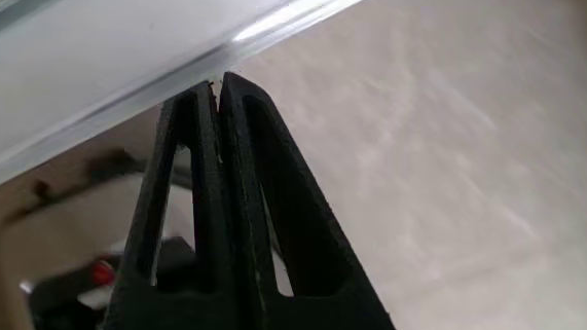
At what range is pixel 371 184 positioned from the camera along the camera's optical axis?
1076mm

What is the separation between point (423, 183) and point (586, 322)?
33.5 cm

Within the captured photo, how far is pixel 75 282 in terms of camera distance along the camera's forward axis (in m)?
0.851

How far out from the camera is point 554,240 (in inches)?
43.18

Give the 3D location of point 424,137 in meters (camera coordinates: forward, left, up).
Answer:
(1.048, -0.187, 0.043)

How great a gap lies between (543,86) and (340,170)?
309 mm

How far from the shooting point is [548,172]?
1.060 metres

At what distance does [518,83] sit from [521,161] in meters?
0.119

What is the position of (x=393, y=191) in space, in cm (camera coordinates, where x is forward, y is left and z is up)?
(107.8, -14.5, -4.0)

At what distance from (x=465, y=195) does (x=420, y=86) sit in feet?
0.602

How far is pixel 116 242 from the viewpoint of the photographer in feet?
2.734

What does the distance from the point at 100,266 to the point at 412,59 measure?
21.23 inches

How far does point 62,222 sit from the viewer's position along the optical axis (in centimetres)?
82.6

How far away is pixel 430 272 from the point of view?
3.679 ft

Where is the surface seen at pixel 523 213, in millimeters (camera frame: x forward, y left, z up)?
(1082, -334, -70)

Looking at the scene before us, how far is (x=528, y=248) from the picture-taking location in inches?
43.37

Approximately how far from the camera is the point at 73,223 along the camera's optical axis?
0.829 meters
